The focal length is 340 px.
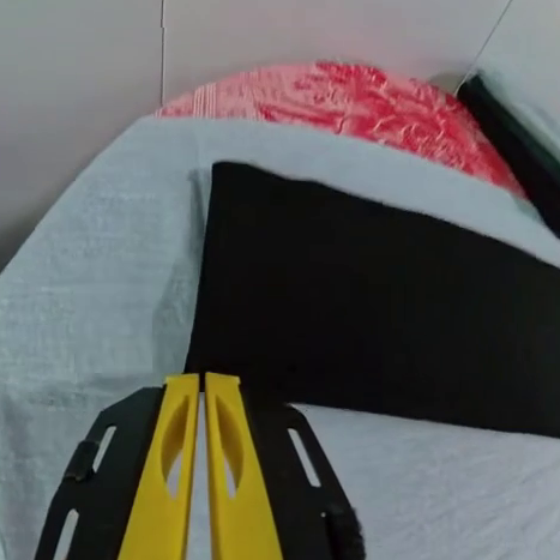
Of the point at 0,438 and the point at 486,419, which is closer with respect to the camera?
the point at 0,438

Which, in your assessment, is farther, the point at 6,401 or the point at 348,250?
the point at 348,250

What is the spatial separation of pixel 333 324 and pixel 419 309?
9.8 cm

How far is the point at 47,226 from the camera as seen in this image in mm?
252

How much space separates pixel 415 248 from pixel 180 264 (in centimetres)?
24.2

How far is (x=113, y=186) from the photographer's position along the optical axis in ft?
0.957

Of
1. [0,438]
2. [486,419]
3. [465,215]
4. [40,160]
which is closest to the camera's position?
[0,438]

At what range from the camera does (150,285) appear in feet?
0.810

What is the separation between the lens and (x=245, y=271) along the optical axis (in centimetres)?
27.7

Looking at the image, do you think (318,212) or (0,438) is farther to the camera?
(318,212)

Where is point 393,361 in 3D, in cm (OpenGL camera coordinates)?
(9.8, -6.3, -27.8)

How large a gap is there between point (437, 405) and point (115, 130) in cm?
75.1

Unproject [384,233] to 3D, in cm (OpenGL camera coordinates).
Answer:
(10.8, 5.1, -35.3)

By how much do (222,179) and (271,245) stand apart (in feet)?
0.281

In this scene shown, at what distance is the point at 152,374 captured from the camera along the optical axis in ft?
0.692

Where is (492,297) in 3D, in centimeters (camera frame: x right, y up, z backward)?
(25.1, -0.5, -37.1)

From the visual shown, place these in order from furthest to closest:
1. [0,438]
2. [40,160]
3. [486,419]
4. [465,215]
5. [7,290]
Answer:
1. [40,160]
2. [465,215]
3. [486,419]
4. [7,290]
5. [0,438]

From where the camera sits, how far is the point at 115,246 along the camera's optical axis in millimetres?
258

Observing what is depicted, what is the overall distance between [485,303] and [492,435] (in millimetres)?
144

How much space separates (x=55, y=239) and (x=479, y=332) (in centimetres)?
41.6

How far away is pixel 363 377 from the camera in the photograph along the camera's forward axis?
0.261 m

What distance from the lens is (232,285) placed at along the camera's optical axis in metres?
0.266

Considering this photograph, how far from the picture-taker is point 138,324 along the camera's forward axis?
22.8cm
